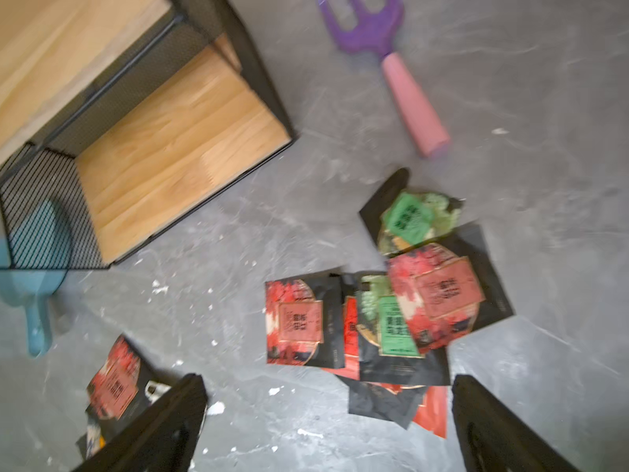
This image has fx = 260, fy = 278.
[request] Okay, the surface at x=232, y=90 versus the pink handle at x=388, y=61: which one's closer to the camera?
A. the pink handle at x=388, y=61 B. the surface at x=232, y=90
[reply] A. the pink handle at x=388, y=61
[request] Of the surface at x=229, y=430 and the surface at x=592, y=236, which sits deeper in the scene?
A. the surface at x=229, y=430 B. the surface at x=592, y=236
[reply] A. the surface at x=229, y=430
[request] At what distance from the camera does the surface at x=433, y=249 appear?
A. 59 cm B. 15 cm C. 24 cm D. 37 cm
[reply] C. 24 cm
